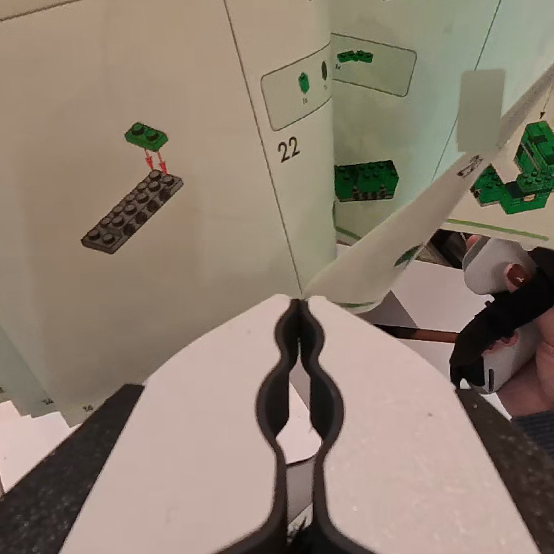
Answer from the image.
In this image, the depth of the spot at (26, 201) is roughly 15.2cm.
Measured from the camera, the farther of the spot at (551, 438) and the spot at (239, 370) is the spot at (551, 438).
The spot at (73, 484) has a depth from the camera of 7.5cm.
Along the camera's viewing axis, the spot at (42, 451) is 30.1cm out.
